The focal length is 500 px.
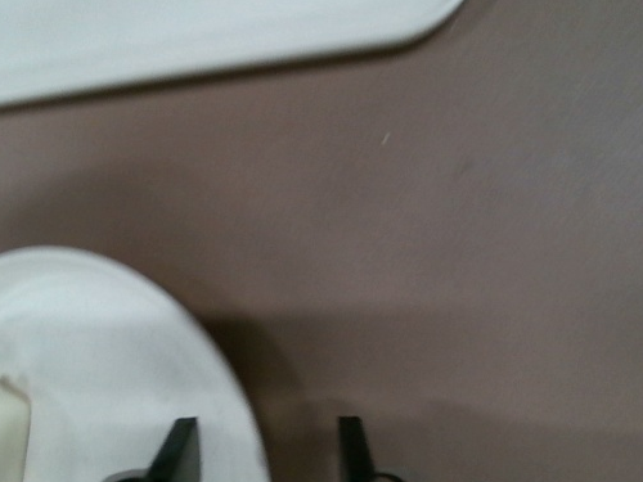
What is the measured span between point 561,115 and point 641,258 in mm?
55

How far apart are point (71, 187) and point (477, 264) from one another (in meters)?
0.18

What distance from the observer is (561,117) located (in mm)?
174

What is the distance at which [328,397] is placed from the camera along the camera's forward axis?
0.633 feet

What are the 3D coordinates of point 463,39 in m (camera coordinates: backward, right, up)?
(-0.181, 0.050, 0.072)

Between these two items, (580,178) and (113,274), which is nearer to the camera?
(580,178)

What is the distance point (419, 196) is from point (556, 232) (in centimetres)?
4.8

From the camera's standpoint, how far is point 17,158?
231 millimetres

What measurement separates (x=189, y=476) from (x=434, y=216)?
11.9 centimetres

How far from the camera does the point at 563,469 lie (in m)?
0.17

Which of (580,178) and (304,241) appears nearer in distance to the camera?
(580,178)

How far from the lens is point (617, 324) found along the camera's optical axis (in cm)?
16.9

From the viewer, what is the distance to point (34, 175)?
228mm

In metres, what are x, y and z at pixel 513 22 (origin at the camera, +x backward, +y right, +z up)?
(-0.178, 0.067, 0.076)

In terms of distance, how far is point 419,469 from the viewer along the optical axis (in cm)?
18.4

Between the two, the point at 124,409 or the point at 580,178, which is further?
the point at 124,409

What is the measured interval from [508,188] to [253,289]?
0.10 metres

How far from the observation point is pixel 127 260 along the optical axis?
21.5 cm

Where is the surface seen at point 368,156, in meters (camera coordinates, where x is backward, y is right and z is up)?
(-0.190, 0.017, 0.032)

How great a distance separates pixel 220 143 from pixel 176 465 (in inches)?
4.98

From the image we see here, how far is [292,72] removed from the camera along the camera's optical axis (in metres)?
0.20
